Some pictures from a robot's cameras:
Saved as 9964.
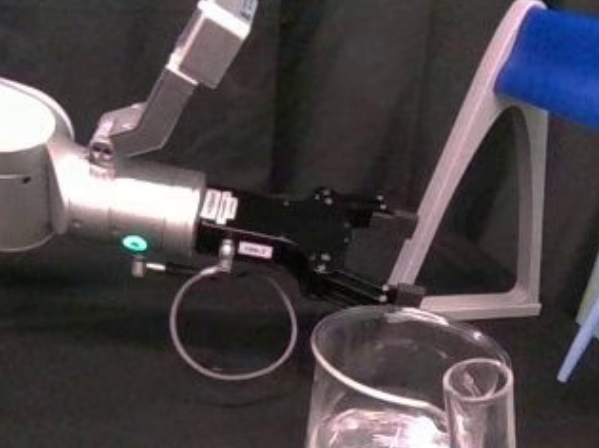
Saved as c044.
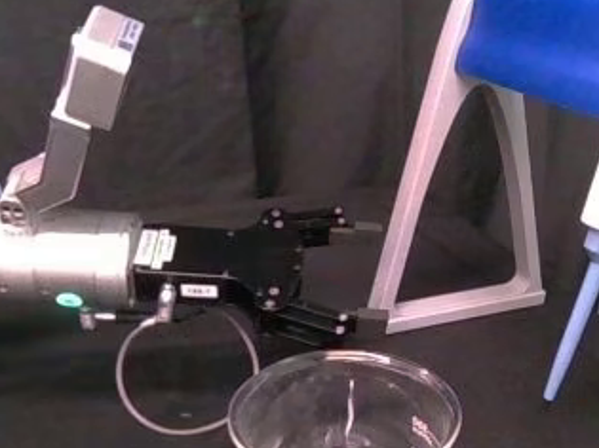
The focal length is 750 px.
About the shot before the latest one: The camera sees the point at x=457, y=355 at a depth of 372 millimeters.
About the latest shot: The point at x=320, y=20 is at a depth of 873 millimeters.
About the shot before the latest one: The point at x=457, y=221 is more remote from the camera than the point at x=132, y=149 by 601 millimeters.
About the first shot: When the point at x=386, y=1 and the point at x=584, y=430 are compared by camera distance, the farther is the point at x=386, y=1.
